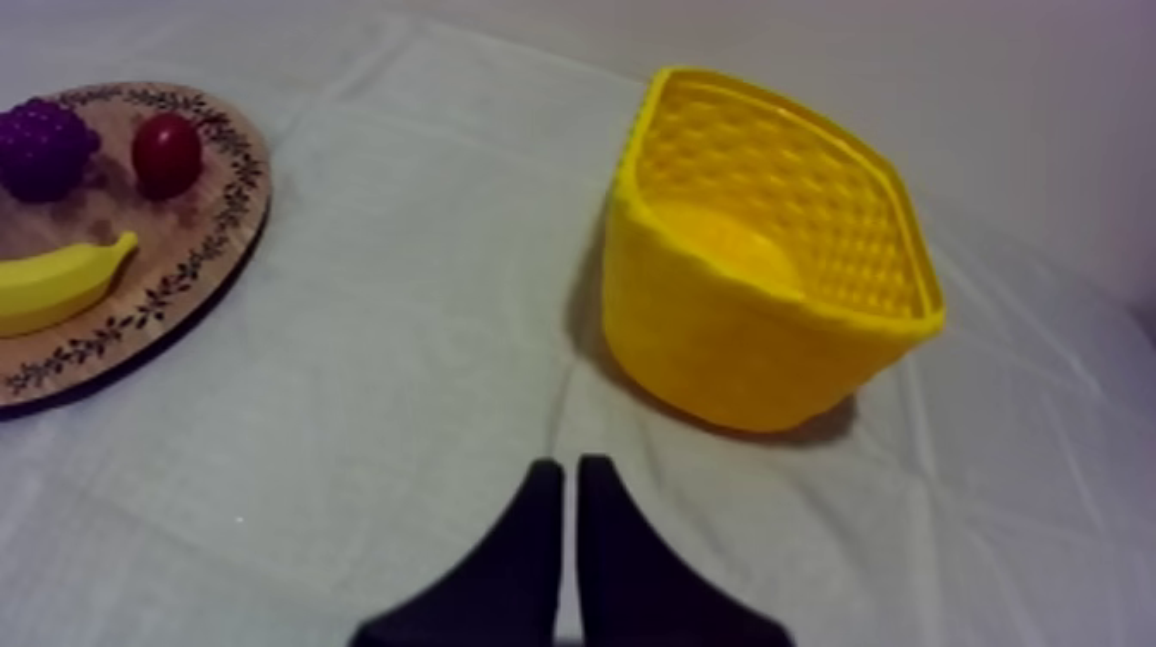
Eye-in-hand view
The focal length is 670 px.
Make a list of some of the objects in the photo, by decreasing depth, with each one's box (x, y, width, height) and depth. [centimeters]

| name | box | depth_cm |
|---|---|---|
| yellow basket | [604, 69, 340, 363] | 46.4 |
| red toy fruit | [132, 112, 69, 88] | 32.6 |
| brown wooden plate | [0, 83, 272, 330] | 31.9 |
| yellow toy banana | [0, 232, 138, 105] | 24.7 |

